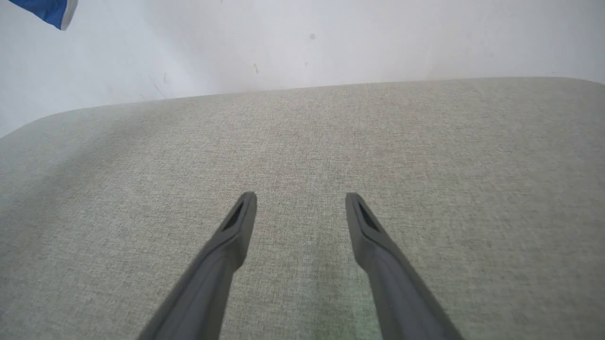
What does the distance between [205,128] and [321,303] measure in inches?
8.91

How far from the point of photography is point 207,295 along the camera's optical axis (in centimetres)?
6.2

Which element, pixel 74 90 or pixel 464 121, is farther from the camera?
pixel 74 90

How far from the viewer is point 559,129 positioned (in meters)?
0.203

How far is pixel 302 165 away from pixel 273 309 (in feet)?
0.357

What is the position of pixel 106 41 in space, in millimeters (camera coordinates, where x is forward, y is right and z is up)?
(498, -429, 280)

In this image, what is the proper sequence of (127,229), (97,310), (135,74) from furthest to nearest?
(135,74) > (127,229) > (97,310)

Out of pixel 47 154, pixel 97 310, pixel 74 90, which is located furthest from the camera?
pixel 74 90

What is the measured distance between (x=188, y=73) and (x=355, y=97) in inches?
16.22

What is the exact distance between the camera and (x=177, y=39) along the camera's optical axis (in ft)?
1.546

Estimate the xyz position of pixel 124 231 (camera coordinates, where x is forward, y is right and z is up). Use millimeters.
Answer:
(169, -130, -47)

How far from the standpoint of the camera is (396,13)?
1.248ft

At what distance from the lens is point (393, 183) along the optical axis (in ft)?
0.564

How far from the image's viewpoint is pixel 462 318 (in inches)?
4.25

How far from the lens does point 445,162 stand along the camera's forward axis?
7.19 inches

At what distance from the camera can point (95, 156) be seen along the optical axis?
258 mm

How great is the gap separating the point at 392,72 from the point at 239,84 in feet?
1.051

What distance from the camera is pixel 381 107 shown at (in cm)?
26.4

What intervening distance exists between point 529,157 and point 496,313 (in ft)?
0.451

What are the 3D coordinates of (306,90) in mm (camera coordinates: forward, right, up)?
(344, 8, 114)

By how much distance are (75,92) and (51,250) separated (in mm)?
676

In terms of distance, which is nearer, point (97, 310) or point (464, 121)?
point (97, 310)
